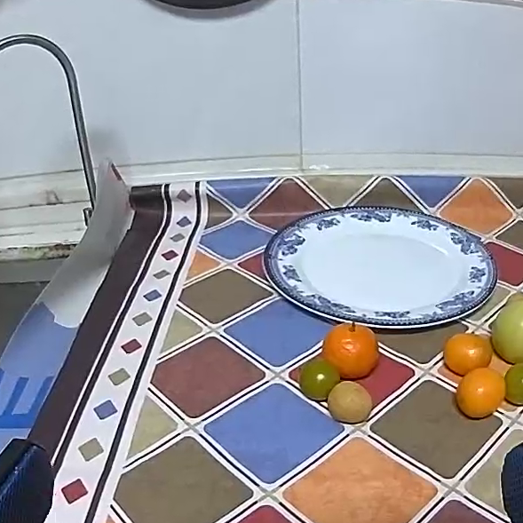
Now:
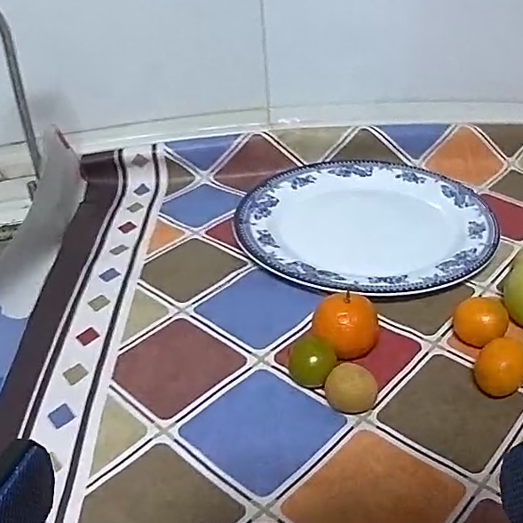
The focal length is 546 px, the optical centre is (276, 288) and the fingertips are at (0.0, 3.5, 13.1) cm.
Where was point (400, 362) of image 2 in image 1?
[395, 384]
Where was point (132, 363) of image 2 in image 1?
[168, 371]
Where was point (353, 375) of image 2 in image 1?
[352, 392]
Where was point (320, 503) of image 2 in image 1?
[314, 492]
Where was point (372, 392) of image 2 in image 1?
[368, 407]
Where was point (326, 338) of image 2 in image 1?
[332, 360]
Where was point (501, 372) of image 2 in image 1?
[477, 396]
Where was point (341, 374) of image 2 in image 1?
[342, 390]
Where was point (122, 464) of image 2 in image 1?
[154, 452]
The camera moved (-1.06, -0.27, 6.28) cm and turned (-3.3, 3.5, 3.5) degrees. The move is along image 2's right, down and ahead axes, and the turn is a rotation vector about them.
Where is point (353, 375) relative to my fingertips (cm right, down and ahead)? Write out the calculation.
Same point in image 1: (352, 392)
Lens distortion: small
With the camera's turn undone = (352, 392) rotated by (3.3, -3.5, -3.5) degrees = (323, 355)
Shift in x = 323 − 353 = -30 px
Pixels from centre = 323 − 276 = 47 px
Depth = (focal length × move right − pixels from centre × move ahead) ÷ shift = (546 × (-1.06) − 47 × 6.28) ÷ (-30) = (-578.76 − 295.16) ÷ (-30) = -873.92 ÷ (-30) = 29.1 cm
Right of the camera = (x − centre x) × depth ÷ focal length = (353 − 276) × 29.1 ÷ 546 = 4.1 cm
Down from the camera = (y − centre y) × depth ÷ focal length = (375 − 288) × 29.1 ÷ 546 = 4.6 cm
Offset = (right, down, depth) − fingertips = (4.1, 4.6, 29.1) − (0.0, 3.5, 13.1) = (4.1, 1.1, 16.0) cm
Between the fingers? no
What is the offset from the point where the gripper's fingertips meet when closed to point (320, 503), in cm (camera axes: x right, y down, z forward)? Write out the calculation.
Same point in image 1: (314, 492)
Lens distortion: large, but it has little effect on this depth
With the camera's turn undone = (314, 492) rotated by (3.3, -3.5, -3.5) degrees = (291, 455)
Shift in y = 455 − 503 = -48 px
Pixels from centre = 455 − 288 = 167 px
Depth = (focal length × move down − pixels from centre × move ahead) ÷ shift = (546 × (-0.27) − 167 × 6.28) ÷ (-48) = (-147.42 − 1048.76) ÷ (-48) = -1196.18 ÷ (-48) = 24.9 cm
Right of the camera ≈ 2.1 cm
Down from the camera ≈ 10.4 cm
Offset = (right, down, depth) − fingertips = (2.1, 10.4, 24.9) − (0.0, 3.5, 13.1) = (2.1, 6.9, 11.8) cm
Between the fingers? no
